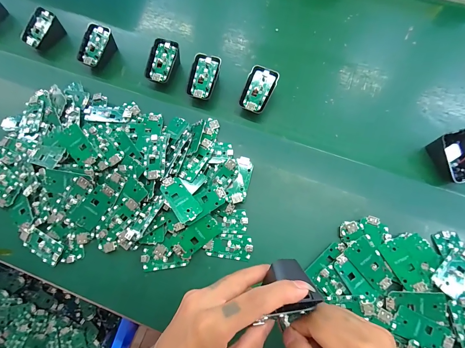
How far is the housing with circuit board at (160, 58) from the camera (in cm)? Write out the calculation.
Edge pixels: (170, 40), (157, 83)
True size ≈ 7.4 cm
Apparent size = sqrt((170 - 157)^2 + (83 - 40)^2) = 45 px
Focal length ≈ 250 px
Distance = focal length * true size / apparent size = 250 * 7.4 / 45 = 41.1 cm
